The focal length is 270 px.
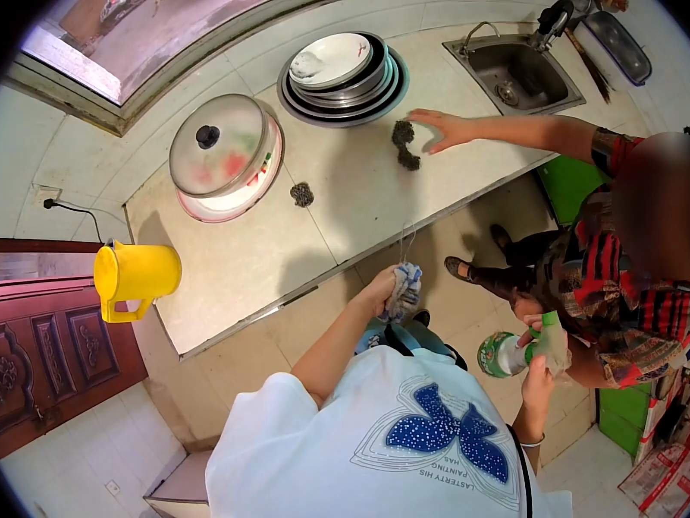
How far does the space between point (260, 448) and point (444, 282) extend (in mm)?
1323

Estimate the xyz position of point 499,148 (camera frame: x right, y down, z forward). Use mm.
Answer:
(435, -324, 620)

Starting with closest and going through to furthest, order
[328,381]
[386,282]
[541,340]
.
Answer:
[541,340] < [328,381] < [386,282]

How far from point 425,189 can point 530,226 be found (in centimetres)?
103.1

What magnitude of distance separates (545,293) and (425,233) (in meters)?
0.833

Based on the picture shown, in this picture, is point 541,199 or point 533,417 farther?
point 541,199

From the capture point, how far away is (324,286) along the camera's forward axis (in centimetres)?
144.5

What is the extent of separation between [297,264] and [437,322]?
39.35 inches

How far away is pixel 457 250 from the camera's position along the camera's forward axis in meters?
1.356

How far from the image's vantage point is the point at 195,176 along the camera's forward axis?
0.676m

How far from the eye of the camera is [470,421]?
247 millimetres

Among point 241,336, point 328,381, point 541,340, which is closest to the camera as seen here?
point 541,340

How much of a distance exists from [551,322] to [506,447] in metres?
0.153

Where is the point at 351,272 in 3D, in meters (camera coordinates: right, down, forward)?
(0.037, 0.070, 1.426)

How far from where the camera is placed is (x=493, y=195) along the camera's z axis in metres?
1.335

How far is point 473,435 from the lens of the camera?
0.712ft

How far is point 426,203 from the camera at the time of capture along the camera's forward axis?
0.629 m

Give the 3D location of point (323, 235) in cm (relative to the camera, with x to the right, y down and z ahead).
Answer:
(-5.3, -5.8, 65.1)

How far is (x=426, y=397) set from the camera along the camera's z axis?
0.918 ft

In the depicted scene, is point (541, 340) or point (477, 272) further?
point (477, 272)

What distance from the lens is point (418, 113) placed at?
1.842 ft

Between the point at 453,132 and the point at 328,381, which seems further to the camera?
the point at 453,132

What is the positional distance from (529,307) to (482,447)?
0.524 m
